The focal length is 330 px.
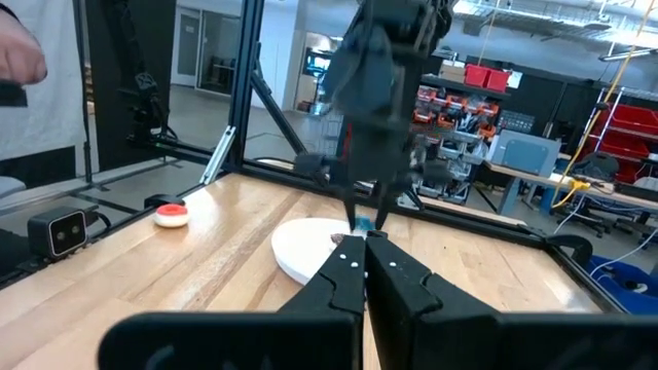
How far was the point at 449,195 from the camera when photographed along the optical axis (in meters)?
2.248

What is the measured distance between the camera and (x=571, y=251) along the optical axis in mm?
708

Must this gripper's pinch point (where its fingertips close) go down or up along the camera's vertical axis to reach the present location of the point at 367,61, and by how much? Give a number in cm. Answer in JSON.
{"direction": "up", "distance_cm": 13.2}

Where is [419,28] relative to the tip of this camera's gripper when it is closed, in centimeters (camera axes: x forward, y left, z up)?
(22.0, -7.8, 17.5)

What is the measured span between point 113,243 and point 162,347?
0.476m

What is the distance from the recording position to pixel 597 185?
2166 mm

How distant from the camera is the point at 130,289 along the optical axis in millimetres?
358

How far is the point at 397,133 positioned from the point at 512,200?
2799 millimetres

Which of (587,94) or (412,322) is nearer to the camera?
(412,322)

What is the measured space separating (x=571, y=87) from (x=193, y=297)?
4.315 metres

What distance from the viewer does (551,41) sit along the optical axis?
3.762 metres

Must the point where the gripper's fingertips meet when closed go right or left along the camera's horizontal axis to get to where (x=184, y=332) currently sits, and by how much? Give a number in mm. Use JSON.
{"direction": "left", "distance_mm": 26}

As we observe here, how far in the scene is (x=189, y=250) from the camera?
0.450 metres

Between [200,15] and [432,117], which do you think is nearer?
[432,117]

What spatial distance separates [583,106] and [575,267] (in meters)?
3.773

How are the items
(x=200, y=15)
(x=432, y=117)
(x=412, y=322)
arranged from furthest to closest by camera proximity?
(x=200, y=15) > (x=432, y=117) > (x=412, y=322)

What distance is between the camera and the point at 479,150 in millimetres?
2114

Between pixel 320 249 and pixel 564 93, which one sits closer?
pixel 320 249

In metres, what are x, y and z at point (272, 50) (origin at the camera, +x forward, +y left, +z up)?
(4.653, 0.802, 1.894)

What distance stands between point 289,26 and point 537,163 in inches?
146.80

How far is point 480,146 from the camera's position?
211.2cm

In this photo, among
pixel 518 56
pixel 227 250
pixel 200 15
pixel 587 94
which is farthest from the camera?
pixel 200 15

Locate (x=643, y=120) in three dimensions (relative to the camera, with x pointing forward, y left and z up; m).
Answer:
(3.441, -3.259, 0.681)

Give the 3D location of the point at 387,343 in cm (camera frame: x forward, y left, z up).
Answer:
(7.7, -1.3, -3.7)

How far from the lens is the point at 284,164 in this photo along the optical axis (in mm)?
838

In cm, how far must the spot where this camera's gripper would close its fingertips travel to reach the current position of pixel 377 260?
2.6

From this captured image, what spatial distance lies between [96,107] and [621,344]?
264.3 centimetres
